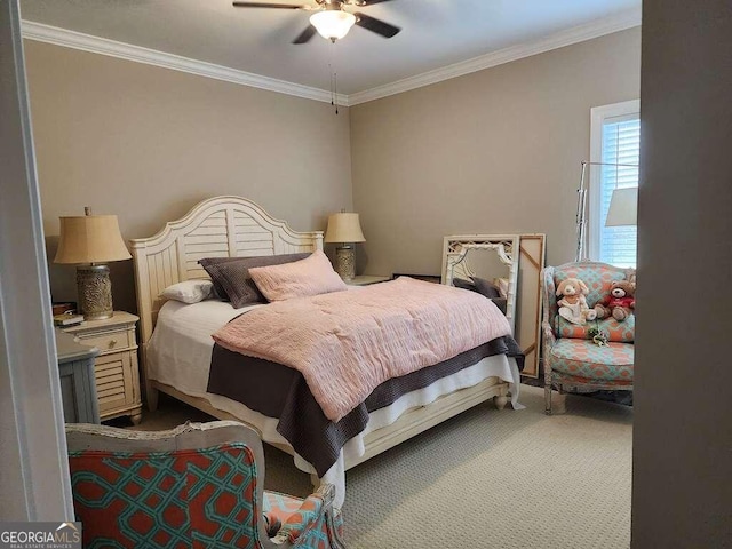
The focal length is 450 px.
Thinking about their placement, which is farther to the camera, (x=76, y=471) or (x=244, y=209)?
(x=244, y=209)

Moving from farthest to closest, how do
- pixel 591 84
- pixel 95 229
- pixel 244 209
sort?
1. pixel 244 209
2. pixel 591 84
3. pixel 95 229

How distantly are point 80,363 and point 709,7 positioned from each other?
1.81 metres

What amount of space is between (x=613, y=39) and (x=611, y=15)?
165mm

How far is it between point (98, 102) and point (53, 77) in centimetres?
29

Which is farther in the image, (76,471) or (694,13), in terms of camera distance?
(76,471)

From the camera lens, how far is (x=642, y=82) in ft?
2.31

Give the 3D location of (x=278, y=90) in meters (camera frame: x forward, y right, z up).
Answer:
(4.29, -0.83, 1.75)

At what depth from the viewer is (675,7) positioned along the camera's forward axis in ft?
2.21

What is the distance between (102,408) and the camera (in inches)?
112

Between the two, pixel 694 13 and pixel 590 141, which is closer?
pixel 694 13

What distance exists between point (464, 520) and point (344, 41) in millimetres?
3215

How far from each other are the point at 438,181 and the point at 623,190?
67.2 inches

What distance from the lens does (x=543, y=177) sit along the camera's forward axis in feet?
11.9

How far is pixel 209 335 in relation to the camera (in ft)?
8.64

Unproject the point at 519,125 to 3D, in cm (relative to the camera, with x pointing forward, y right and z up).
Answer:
(372, 128, 124)

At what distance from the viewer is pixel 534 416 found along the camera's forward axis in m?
2.96

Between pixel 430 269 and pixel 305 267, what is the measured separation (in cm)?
150

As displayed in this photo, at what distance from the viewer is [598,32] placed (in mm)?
3230

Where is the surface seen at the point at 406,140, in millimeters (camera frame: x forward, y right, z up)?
(4473, 404, 1338)

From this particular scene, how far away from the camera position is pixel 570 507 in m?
2.00

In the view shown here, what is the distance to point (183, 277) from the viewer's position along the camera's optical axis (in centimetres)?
355

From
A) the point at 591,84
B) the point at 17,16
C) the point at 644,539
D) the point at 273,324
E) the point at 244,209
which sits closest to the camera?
the point at 17,16
